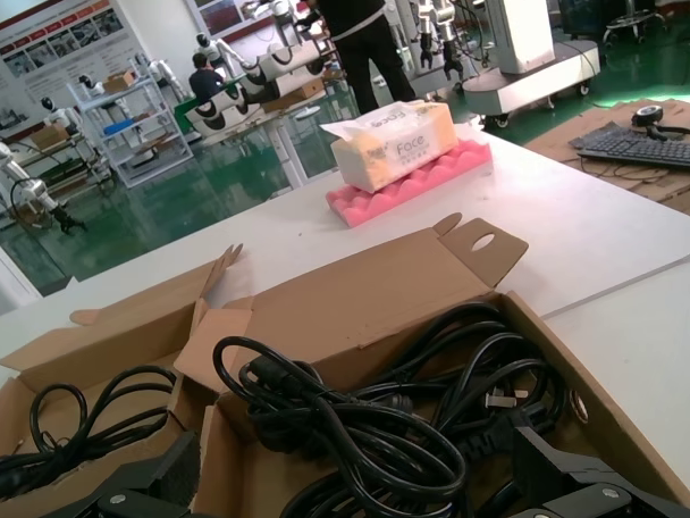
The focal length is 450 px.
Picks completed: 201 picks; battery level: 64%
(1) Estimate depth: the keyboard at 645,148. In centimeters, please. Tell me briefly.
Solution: 112 cm or so.
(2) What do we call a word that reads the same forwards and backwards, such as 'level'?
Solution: It is called a palindrome.
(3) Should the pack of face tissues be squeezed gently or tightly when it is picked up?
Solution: Gently
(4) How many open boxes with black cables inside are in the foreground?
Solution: Two
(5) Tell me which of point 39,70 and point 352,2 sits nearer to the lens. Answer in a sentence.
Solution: Point 352,2 is closest.
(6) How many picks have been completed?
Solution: 201 picks
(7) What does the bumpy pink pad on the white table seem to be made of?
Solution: It seems to be made of soft foam.
